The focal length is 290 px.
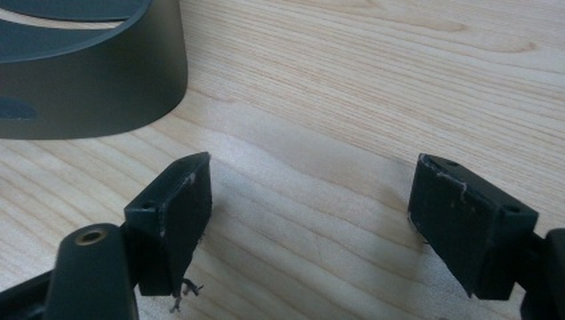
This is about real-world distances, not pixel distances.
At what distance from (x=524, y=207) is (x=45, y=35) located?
0.676 ft

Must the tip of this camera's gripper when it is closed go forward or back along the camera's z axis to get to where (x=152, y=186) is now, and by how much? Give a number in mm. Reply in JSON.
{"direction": "back", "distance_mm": 36}

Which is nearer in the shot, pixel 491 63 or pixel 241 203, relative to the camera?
pixel 241 203

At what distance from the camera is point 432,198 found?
0.091 m

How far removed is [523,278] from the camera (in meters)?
0.069

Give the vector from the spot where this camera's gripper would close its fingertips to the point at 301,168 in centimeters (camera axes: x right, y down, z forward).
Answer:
(0.1, -0.2, 3.6)

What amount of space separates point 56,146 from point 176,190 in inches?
4.97

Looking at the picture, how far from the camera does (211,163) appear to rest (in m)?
0.152

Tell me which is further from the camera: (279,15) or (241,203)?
(279,15)

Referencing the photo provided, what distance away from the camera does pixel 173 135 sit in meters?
0.159

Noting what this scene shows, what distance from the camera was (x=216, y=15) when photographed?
20.3 cm

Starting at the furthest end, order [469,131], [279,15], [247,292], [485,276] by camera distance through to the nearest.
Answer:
[279,15] > [469,131] > [247,292] > [485,276]

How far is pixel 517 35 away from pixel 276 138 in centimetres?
17.6

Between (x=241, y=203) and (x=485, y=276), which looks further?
(x=241, y=203)

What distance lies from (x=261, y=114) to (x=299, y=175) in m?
0.043

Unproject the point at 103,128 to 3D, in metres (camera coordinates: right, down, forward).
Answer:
(-0.095, -0.017, 0.153)

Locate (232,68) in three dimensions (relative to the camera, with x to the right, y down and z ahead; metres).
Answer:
(-0.031, -0.057, 0.180)

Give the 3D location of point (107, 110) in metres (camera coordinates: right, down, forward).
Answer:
(-0.086, -0.024, 0.142)

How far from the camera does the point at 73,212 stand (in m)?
0.140

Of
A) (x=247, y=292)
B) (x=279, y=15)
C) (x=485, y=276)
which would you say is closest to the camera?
(x=485, y=276)

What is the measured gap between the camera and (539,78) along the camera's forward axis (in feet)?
0.567

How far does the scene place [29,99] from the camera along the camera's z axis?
0.413ft

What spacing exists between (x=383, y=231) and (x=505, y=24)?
0.173m

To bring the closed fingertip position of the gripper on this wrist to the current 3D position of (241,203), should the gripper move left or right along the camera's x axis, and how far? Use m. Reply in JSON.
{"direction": "left", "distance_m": 0.028}

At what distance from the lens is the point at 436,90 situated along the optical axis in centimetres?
17.1

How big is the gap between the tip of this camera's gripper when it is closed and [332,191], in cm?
3.5
